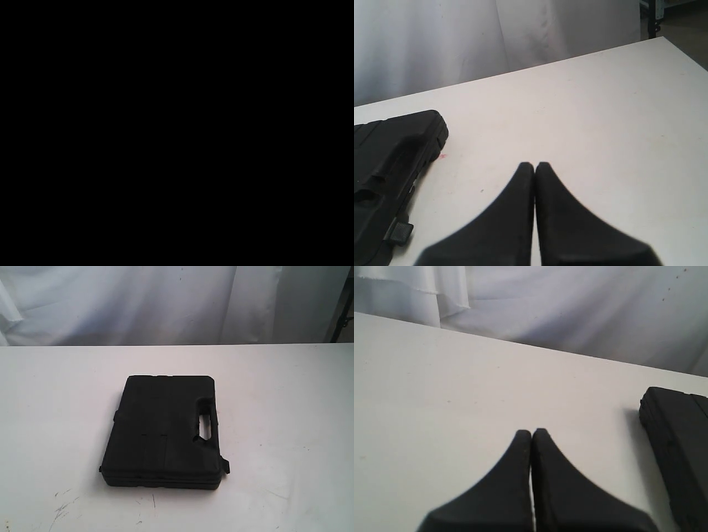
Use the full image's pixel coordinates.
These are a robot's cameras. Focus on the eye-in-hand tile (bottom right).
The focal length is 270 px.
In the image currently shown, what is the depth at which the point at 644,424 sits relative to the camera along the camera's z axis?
0.452 meters

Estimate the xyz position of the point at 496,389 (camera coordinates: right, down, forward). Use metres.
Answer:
(-0.063, 0.006, 0.498)

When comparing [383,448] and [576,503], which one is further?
[383,448]

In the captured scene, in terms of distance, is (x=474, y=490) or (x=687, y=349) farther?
(x=687, y=349)

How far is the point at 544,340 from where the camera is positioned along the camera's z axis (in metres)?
0.851

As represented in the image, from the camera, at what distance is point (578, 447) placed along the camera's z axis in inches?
15.68

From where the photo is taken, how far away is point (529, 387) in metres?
0.520

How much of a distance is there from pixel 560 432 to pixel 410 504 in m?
0.224

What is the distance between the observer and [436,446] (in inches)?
14.28

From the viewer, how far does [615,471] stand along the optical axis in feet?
1.210

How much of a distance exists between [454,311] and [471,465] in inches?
24.34

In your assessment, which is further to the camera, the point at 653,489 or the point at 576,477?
the point at 653,489

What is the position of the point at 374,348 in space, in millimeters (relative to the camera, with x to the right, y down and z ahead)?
(-318, -77, 563)

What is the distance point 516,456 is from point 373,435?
0.343 m

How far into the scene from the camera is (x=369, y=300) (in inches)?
30.84

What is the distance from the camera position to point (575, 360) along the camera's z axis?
654 millimetres

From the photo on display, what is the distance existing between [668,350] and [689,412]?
504 millimetres
